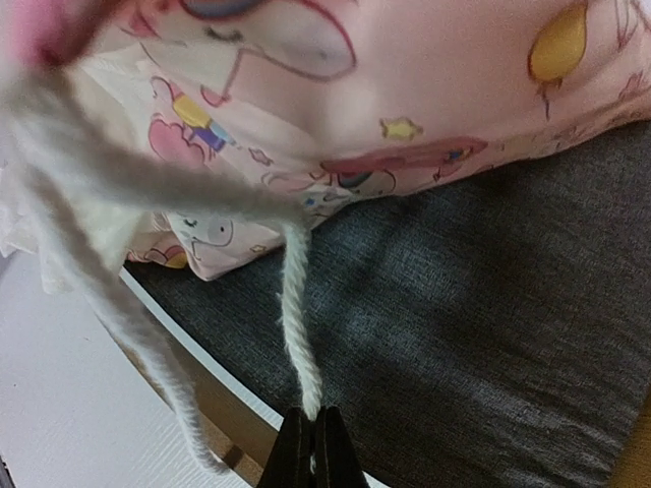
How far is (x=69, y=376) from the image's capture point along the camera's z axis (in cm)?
25.0

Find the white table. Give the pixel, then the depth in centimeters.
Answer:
[61, 407], 24.0 centimeters

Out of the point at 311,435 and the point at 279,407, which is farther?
the point at 279,407

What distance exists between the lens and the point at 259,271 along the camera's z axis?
7.26 inches

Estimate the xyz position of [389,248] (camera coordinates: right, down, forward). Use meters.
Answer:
(0.034, 0.002, 0.166)

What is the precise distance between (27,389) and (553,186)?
473 millimetres

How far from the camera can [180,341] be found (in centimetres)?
18.1

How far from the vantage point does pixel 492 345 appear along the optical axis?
134mm

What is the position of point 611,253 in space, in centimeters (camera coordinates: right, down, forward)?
(14.0, 0.4, 12.6)

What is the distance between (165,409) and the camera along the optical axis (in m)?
0.22

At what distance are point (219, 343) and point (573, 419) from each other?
0.17 m

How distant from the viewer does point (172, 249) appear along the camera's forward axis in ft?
0.56

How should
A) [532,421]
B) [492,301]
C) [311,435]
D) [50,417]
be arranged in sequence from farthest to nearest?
[50,417], [492,301], [532,421], [311,435]

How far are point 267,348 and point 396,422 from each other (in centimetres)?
7.2

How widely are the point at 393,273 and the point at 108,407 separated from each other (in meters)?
0.25

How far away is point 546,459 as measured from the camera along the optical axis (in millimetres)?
104

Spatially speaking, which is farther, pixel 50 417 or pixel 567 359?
pixel 50 417

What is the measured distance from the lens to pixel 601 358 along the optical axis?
0.366 feet

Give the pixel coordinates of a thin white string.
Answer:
[295,305]
